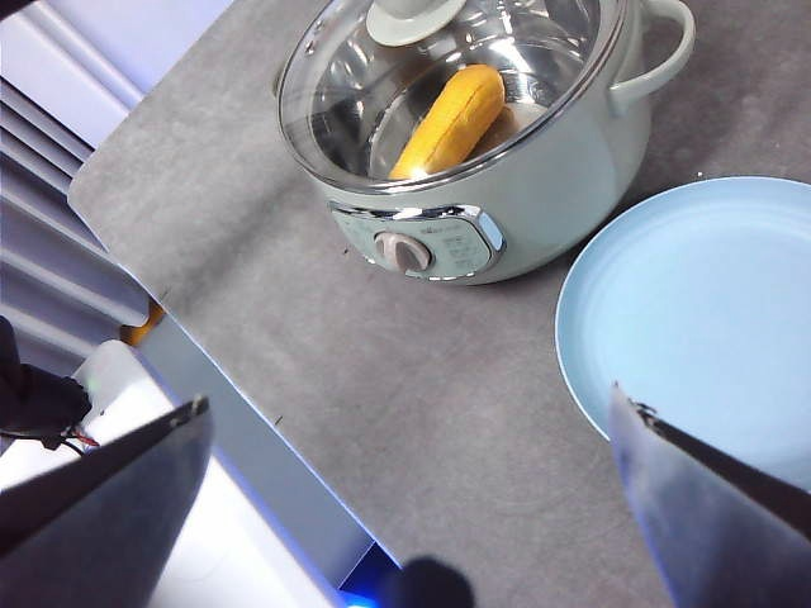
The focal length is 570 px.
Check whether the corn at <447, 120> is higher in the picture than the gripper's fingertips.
yes
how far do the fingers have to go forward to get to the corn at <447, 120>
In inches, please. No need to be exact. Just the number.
12
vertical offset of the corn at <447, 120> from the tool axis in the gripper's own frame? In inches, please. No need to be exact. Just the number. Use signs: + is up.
2
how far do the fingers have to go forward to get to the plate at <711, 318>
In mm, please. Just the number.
213
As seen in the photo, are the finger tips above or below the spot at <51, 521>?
above
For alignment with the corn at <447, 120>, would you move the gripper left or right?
right
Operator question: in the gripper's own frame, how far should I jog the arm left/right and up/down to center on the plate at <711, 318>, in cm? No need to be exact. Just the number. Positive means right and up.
[18, -7]
